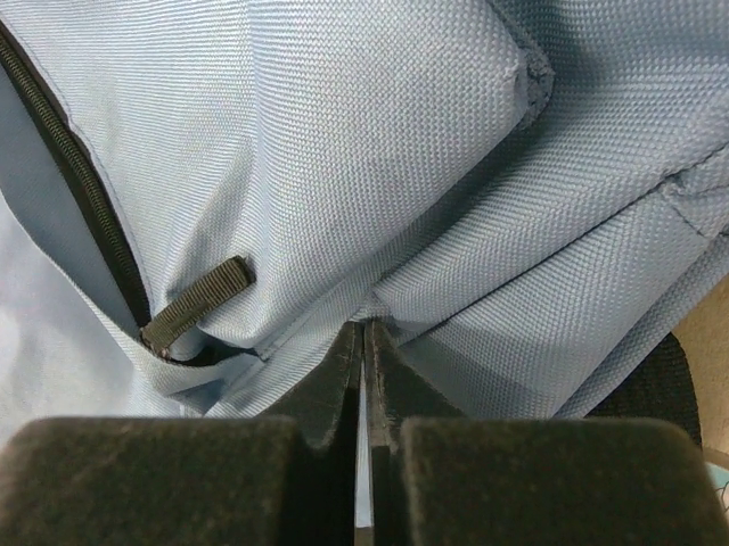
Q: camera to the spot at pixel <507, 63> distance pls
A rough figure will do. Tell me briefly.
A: 8 centimetres, roughly.
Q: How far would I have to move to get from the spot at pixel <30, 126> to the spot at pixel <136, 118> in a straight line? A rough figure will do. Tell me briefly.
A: About 6 centimetres.
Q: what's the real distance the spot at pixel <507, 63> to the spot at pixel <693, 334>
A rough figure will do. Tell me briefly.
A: Looks like 9 centimetres.
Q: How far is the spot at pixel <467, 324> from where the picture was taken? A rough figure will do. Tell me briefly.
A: Looks like 12 centimetres.
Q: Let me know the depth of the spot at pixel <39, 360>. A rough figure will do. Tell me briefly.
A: It's about 26 centimetres away.
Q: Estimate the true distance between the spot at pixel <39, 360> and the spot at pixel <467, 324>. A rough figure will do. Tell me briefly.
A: About 24 centimetres, straight-line.
